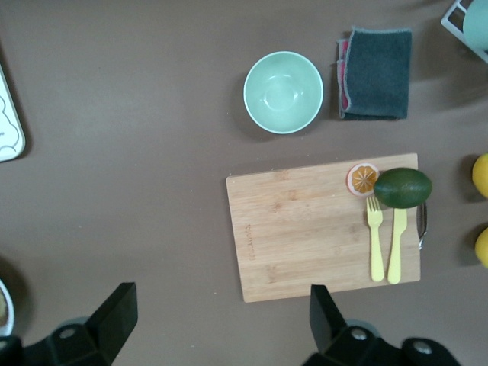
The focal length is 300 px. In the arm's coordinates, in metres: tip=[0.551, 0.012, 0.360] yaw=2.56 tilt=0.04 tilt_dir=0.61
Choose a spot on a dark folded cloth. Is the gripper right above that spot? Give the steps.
Dark folded cloth: at (374, 74)
Going straight down, the gripper lands at: (240, 188)
Error right in the image ≈ 0.216 m
Error up in the image ≈ 0.184 m
Image right, in the arm's axes = (cos(yaw), sin(yaw)) = (cos(2.56), sin(2.56)) = (-0.836, 0.549)
Image up, in the arm's axes = (-sin(yaw), cos(yaw)) = (-0.549, -0.836)
Move = error right * image right + error up * image up = 0.216 * (-0.836, 0.549) + 0.184 * (-0.549, -0.836) = (-0.282, -0.035) m
Goal = tip + move = (0.551, 0.012) + (-0.282, -0.035) = (0.269, -0.023) m
Length of the move = sqrt((-0.282)^2 + (-0.035)^2) = 0.284 m
Lined up (within 0.02 m)? 0.284 >= 0.02, so no
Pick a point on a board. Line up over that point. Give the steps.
Board: at (305, 229)
Going straight down, the gripper lands at: (240, 188)
Error right in the image ≈ 0.112 m
Error up in the image ≈ -0.074 m
Image right, in the arm's axes = (cos(yaw), sin(yaw)) = (cos(2.56), sin(2.56)) = (-0.836, 0.549)
Image up, in the arm's axes = (-sin(yaw), cos(yaw)) = (-0.549, -0.836)
Move = error right * image right + error up * image up = 0.112 * (-0.836, 0.549) + (-0.074) * (-0.549, -0.836) = (-0.053, 0.123) m
Goal = tip + move = (0.551, 0.012) + (-0.053, 0.123) = (0.498, 0.135) m
Length of the move = sqrt((-0.053)^2 + 0.123^2) = 0.134 m
Lined up to begin with (within 0.02 m)? 0.134 >= 0.02, so no
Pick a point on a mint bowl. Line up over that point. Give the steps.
Mint bowl: at (282, 91)
Going straight down, the gripper lands at: (240, 188)
Error right in the image ≈ 0.071 m
Error up in the image ≈ 0.159 m
Image right, in the arm's axes = (cos(yaw), sin(yaw)) = (cos(2.56), sin(2.56)) = (-0.836, 0.549)
Image up, in the arm's axes = (-sin(yaw), cos(yaw)) = (-0.549, -0.836)
Move = error right * image right + error up * image up = 0.071 * (-0.836, 0.549) + 0.159 * (-0.549, -0.836) = (-0.147, -0.094) m
Goal = tip + move = (0.551, 0.012) + (-0.147, -0.094) = (0.404, -0.082) m
Length of the move = sqrt((-0.147)^2 + (-0.094)^2) = 0.174 m
Lined up to begin with (within 0.02 m)? 0.174 >= 0.02, so no
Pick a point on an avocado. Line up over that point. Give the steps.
Avocado: at (403, 188)
Going straight down, the gripper lands at: (240, 188)
Error right in the image ≈ 0.250 m
Error up in the image ≈ 0.007 m
Image right, in the arm's axes = (cos(yaw), sin(yaw)) = (cos(2.56), sin(2.56)) = (-0.836, 0.549)
Image up, in the arm's axes = (-sin(yaw), cos(yaw)) = (-0.549, -0.836)
Move = error right * image right + error up * image up = 0.250 * (-0.836, 0.549) + 0.007 * (-0.549, -0.836) = (-0.213, 0.131) m
Goal = tip + move = (0.551, 0.012) + (-0.213, 0.131) = (0.338, 0.143) m
Length of the move = sqrt((-0.213)^2 + 0.131^2) = 0.250 m
Lined up to begin with (within 0.02 m)? 0.250 >= 0.02, so no
